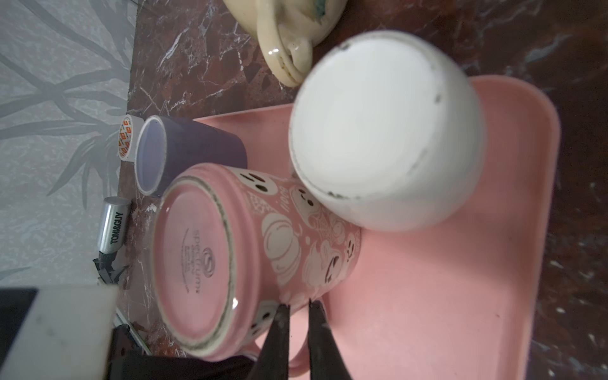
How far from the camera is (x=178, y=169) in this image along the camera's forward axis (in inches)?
7.69

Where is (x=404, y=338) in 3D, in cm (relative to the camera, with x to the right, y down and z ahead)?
(7.5, 9.5, 14.7)

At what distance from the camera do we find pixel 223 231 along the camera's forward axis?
3.21 inches

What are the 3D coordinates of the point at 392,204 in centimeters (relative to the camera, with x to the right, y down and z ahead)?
(3.0, 0.4, 6.6)

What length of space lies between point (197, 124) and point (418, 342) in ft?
0.855

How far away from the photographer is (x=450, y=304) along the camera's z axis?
13.3cm

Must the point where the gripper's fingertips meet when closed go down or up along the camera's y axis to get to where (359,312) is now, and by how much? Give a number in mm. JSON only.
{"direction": "down", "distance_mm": 38}

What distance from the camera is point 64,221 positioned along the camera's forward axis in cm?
53.3

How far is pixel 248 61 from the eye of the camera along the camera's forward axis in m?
0.268

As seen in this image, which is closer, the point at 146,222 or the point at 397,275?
the point at 397,275

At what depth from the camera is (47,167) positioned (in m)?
0.500

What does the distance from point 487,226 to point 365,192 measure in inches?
4.32

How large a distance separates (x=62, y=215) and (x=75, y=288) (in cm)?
68.8

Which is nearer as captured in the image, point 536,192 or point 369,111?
point 369,111

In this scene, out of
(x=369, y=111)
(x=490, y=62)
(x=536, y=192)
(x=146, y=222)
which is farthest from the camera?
(x=146, y=222)

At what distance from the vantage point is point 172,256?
0.347 feet

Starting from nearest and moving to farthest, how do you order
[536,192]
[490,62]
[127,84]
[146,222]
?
[536,192] < [490,62] < [146,222] < [127,84]

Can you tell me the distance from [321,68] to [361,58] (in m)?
0.016

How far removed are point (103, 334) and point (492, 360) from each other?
0.187 m

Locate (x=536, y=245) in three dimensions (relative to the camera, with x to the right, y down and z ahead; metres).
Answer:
(0.120, 0.025, 0.107)

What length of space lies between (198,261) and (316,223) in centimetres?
5.7

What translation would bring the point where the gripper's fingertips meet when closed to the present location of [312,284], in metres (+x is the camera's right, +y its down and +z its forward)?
(0.009, -0.008, 0.011)

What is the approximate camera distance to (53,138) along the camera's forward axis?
0.501 metres

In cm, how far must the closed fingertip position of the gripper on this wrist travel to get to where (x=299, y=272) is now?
1.7

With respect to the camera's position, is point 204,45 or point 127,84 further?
point 127,84

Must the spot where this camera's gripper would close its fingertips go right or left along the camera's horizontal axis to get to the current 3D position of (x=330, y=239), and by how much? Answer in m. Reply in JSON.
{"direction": "right", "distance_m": 0.020}

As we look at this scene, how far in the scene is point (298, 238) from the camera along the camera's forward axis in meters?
0.096
